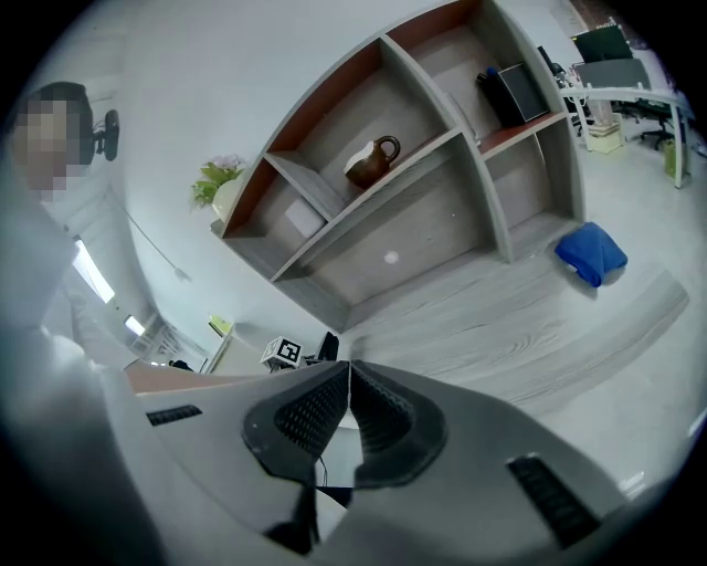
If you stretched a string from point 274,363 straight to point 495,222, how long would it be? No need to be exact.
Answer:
Around 0.62 m, point to point.
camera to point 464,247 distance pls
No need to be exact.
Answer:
About 0.46 m.
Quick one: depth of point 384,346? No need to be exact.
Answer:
The camera is 0.46 m from point 384,346.
